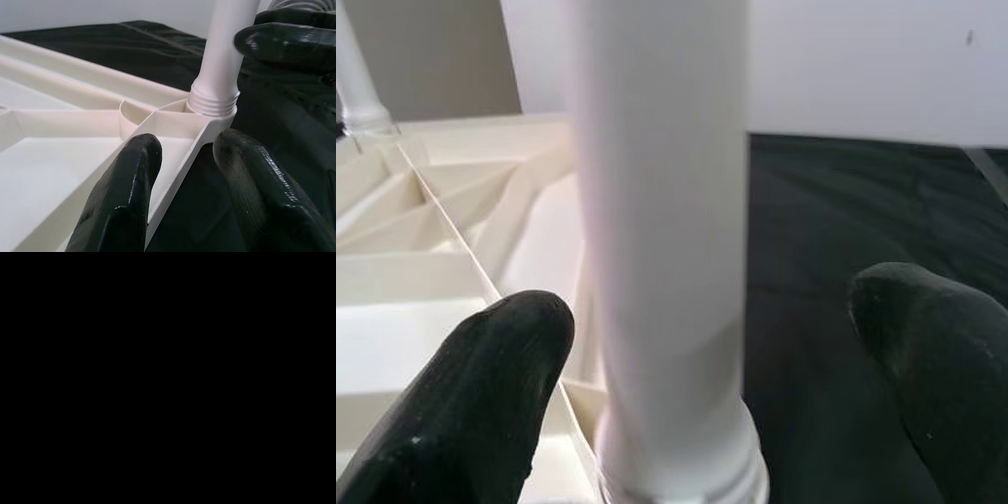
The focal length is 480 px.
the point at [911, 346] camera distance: 8 centimeters.
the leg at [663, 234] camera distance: 9 centimeters.
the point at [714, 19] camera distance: 8 centimeters.
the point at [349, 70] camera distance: 48 centimeters.
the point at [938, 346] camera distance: 7 centimeters.
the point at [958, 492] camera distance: 7 centimeters.
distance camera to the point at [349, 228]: 35 centimeters.
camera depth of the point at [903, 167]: 48 centimeters.
